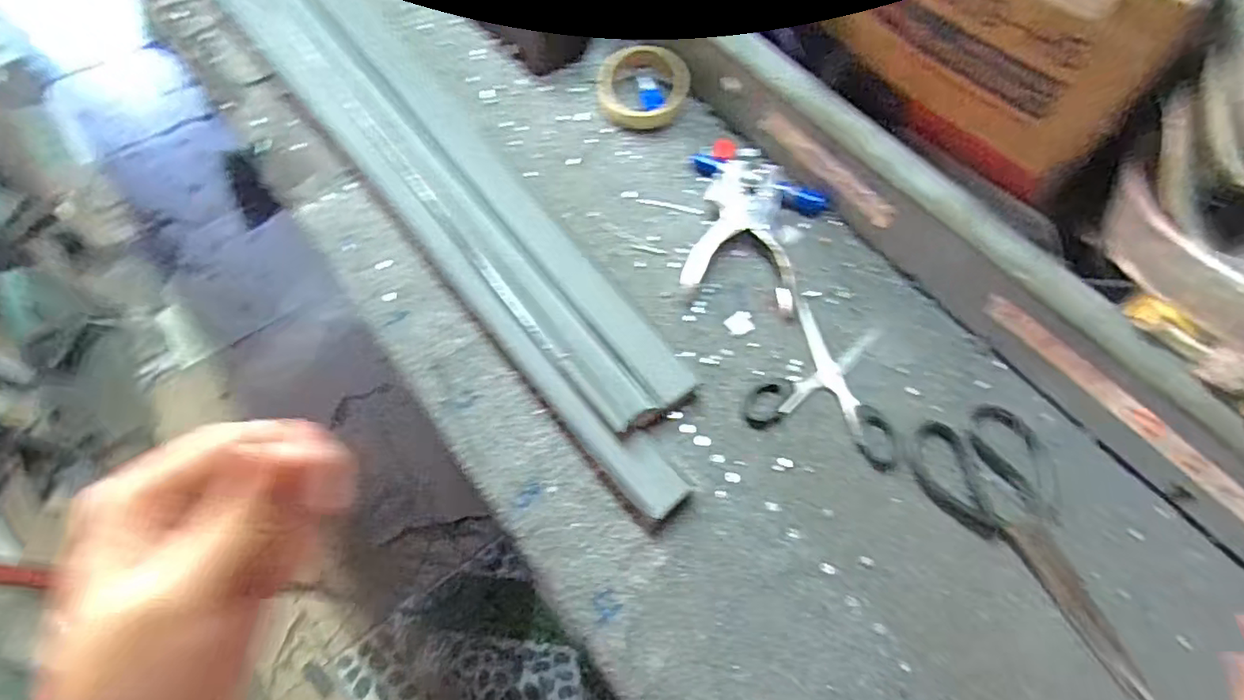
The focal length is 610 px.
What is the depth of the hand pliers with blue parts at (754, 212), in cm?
58.2
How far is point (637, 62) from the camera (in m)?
0.632
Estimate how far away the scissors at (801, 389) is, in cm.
52.0
